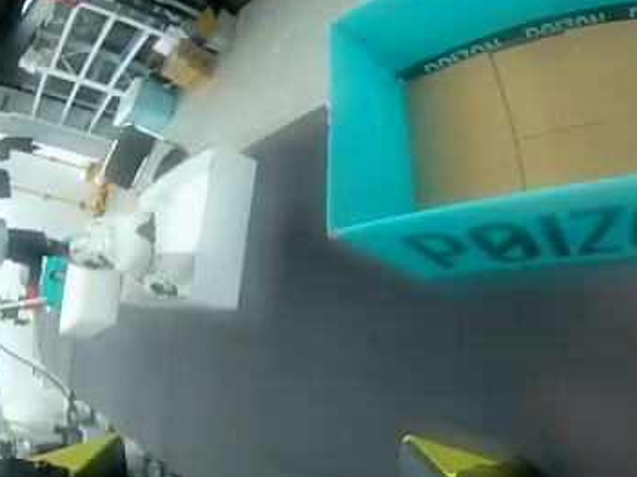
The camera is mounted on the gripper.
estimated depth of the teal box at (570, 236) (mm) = 254
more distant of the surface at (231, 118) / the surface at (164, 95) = surface at (164, 95)
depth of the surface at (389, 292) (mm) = 452
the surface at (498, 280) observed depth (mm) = 363
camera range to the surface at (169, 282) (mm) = 701
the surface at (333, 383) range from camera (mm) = 467
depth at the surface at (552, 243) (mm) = 274
